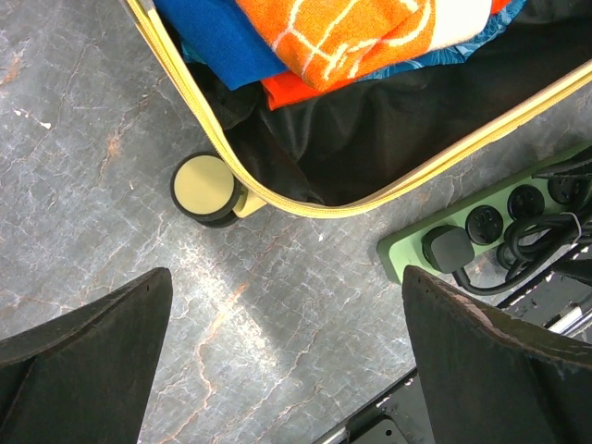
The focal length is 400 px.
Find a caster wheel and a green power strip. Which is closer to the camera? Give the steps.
Caster wheel: at (206, 189), depth ≈ 30.5 cm
Green power strip: at (400, 249), depth ≈ 36.0 cm
Compare the depths: 30.5 < 36.0
Closer to the camera: caster wheel
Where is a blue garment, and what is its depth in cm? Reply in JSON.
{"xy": [211, 23], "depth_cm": 27.5}
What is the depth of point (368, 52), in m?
0.284
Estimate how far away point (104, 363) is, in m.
0.094
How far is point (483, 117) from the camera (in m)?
0.290
